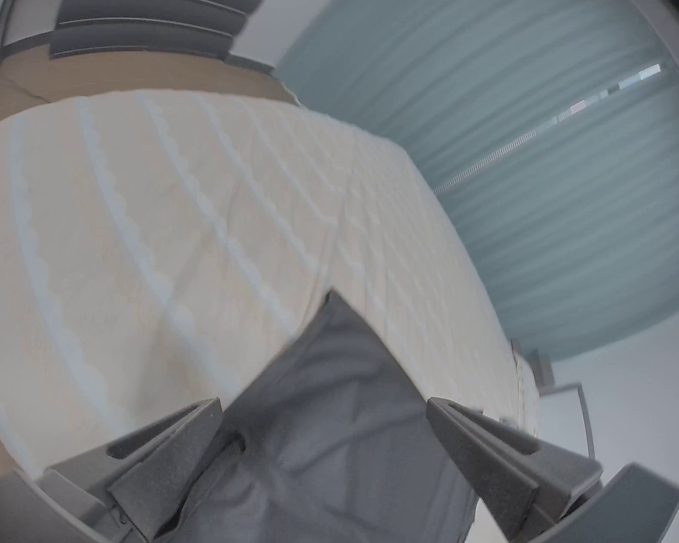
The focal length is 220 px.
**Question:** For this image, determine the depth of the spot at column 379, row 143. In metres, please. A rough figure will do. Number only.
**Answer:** 0.80

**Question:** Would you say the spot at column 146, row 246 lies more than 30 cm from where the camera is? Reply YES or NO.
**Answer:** NO

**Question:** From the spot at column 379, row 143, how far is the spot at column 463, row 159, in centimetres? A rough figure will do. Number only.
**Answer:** 78

